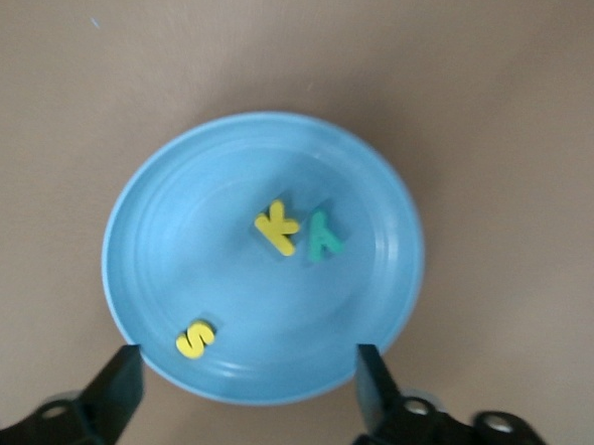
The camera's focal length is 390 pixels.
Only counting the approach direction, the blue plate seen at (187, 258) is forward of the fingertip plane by 9.1 cm.
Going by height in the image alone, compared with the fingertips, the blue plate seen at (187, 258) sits higher.
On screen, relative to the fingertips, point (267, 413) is lower.
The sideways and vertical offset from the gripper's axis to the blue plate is 4.6 cm left and 2.2 cm up.
